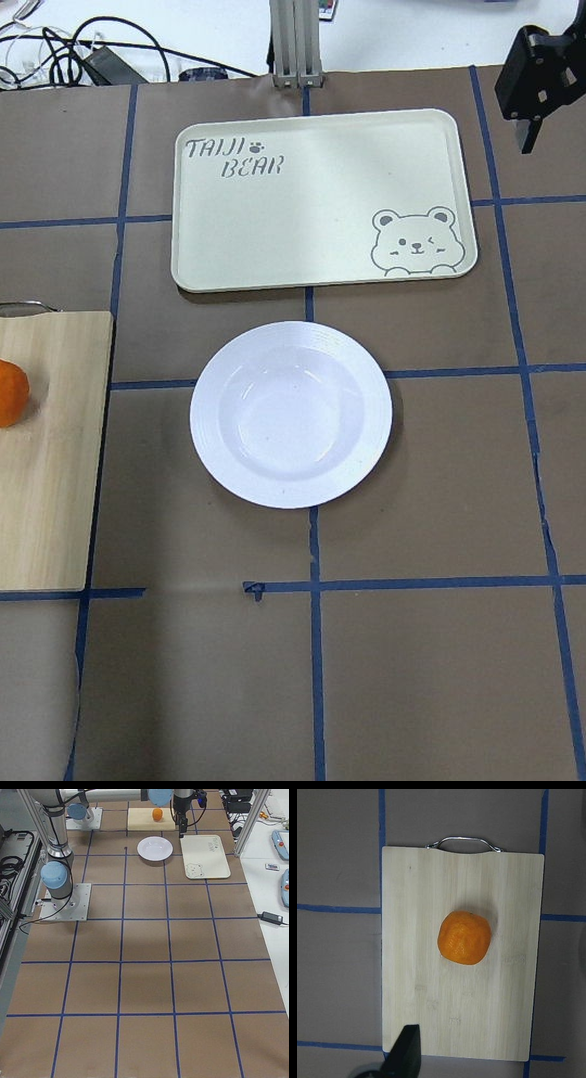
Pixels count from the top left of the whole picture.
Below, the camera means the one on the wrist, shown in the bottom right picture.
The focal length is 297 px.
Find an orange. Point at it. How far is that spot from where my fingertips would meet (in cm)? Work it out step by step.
Where the fingertips would meet: pixel (508, 1031), depth ≈ 16.0 cm
Orange: pixel (464, 938), depth ≈ 38.9 cm
Forward = object depth - fingertip depth = 38.9 - 16.0 = 22.9 cm
Right of the fingertips ≈ -3.9 cm
Down from the fingertips ≈ -4.1 cm
Total distance = sqrt(forward^2 + right^2 + down^2) = sqrt(22.9^2 + (-3.9)^2 + (-4.1)^2) = 23.6 cm
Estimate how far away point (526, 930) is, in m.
0.455
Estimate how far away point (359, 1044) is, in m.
0.504
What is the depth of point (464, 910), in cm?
45.4
